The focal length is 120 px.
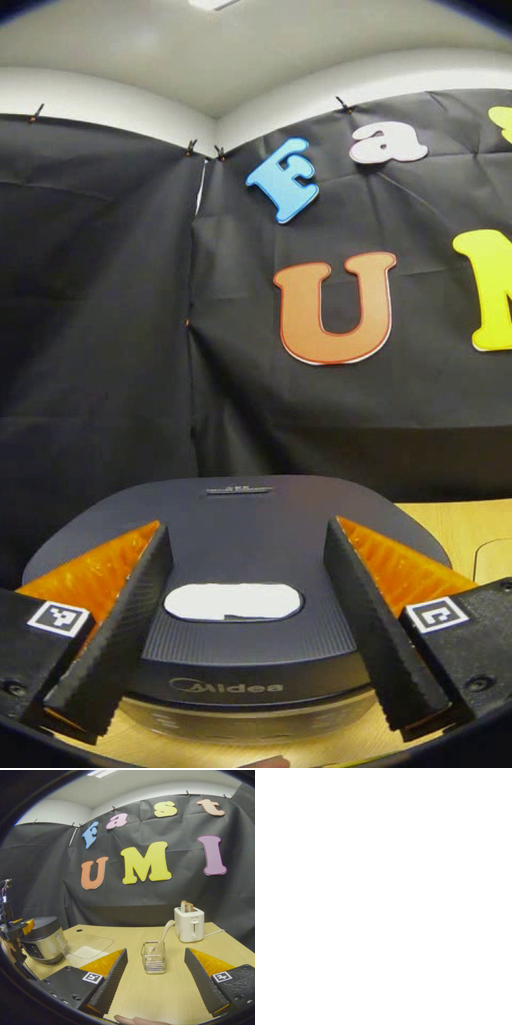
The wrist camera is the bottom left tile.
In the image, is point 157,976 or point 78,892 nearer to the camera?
point 157,976

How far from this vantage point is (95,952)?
1.609ft

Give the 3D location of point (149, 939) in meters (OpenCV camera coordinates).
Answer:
(0.111, 0.256, 0.580)

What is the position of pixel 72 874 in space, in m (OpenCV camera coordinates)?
(-0.597, -0.283, 1.134)

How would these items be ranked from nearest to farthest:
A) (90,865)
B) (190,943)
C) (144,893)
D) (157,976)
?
(157,976), (190,943), (144,893), (90,865)

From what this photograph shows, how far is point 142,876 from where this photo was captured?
0.796 meters

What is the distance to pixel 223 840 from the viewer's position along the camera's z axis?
0.483 meters

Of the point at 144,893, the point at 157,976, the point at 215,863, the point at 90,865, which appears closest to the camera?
the point at 157,976

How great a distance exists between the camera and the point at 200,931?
43.0 centimetres

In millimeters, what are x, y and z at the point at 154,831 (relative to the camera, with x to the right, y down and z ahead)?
(168, -582, 749)

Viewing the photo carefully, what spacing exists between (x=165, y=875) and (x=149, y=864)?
0.145 m

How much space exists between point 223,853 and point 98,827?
1.198 m

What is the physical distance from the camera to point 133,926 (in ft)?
2.775

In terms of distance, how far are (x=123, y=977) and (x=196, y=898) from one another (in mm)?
643

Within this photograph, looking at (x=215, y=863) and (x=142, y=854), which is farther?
(x=142, y=854)

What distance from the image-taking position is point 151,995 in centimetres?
19.0

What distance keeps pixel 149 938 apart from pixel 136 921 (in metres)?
0.254

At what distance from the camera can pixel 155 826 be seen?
74.0 cm

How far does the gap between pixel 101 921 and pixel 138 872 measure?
54.6 cm

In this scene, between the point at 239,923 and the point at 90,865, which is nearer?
the point at 239,923

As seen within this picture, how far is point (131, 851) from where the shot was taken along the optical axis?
835 mm

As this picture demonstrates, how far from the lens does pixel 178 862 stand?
676mm

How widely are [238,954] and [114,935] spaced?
694 mm
